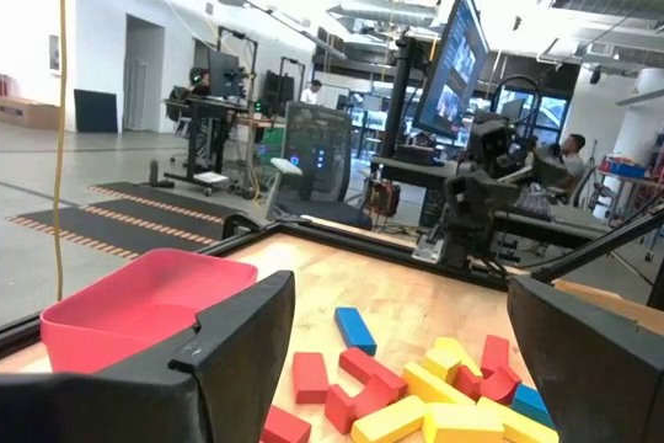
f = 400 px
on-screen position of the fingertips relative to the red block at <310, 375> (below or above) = above
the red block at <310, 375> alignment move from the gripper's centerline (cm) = left: 7 and down: 21
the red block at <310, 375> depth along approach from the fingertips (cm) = 21
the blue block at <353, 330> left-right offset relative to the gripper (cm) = left: 3
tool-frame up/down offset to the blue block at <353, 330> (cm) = down: 23
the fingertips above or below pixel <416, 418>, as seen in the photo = above
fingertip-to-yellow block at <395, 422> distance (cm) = 28
